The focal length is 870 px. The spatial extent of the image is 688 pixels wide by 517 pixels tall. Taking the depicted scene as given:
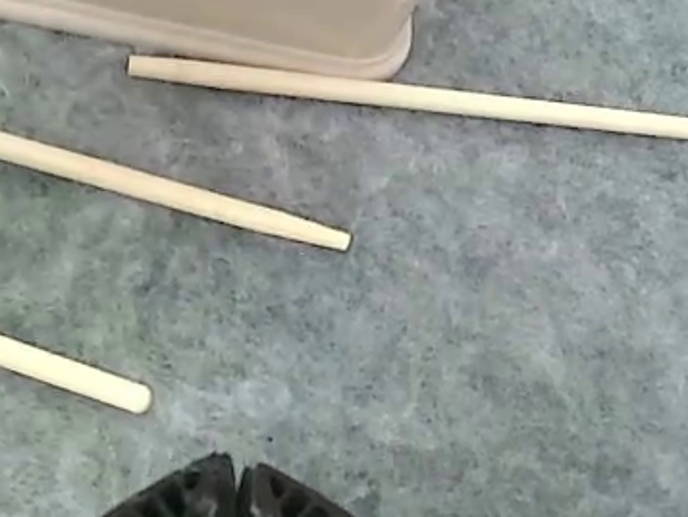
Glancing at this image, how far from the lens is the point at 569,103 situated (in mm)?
217

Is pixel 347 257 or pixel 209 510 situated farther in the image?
pixel 347 257

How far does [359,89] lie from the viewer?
19.9cm

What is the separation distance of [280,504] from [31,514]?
0.062m

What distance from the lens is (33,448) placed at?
0.159 m

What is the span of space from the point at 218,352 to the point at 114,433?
1.01 inches

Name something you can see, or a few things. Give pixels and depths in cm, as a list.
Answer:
- grey bench (671,373): 19.4 cm

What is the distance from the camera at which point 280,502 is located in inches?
4.65

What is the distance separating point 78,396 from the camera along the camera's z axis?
0.540ft

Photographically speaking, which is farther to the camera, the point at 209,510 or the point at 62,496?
the point at 62,496

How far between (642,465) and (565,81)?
0.308 feet

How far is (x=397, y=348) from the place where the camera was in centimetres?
18.1

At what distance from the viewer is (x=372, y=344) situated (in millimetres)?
180

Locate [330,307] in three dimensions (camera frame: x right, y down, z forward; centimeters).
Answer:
(-0.3, 1.0, 18.1)

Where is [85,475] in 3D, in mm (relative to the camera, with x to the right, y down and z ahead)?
(-48, 41, 159)

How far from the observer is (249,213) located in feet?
0.610

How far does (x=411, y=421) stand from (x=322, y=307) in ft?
0.096
